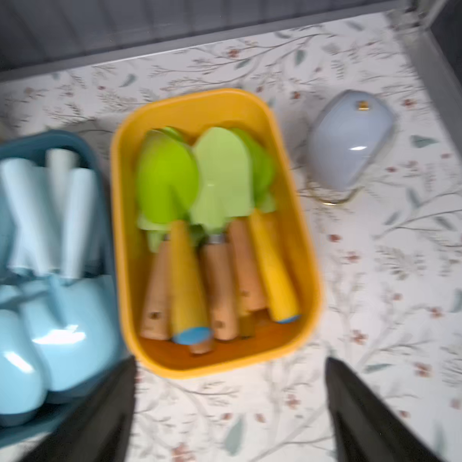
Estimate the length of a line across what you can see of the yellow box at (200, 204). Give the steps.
Real size ~ 24.8 cm
Endpoints: (179, 96), (233, 368)
Size in the image = sqrt((233 - 179)**2 + (368 - 96)**2) = 277 px
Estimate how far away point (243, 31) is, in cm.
40.9
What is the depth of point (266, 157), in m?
0.276
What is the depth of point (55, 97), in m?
0.356
